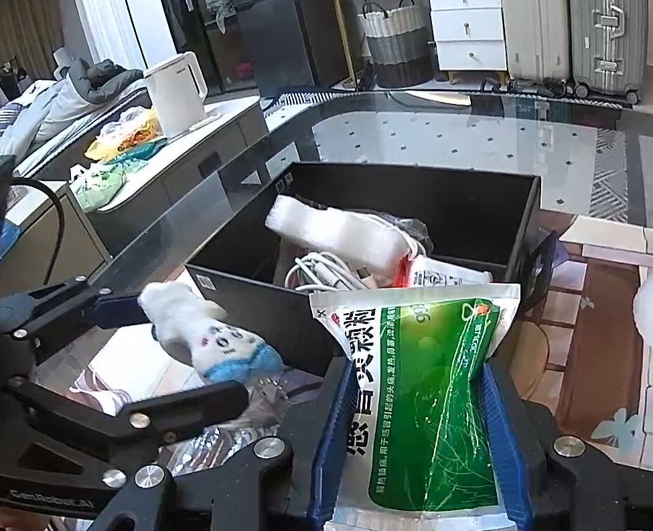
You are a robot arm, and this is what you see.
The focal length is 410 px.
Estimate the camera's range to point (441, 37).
1.71 metres from the camera.
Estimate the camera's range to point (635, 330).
0.19 metres from the camera.
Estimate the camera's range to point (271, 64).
2.34 metres from the camera.
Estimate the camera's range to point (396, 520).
0.09 metres from the camera.
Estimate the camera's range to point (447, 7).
1.59 metres from the camera.
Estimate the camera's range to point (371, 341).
0.12 metres from the camera.
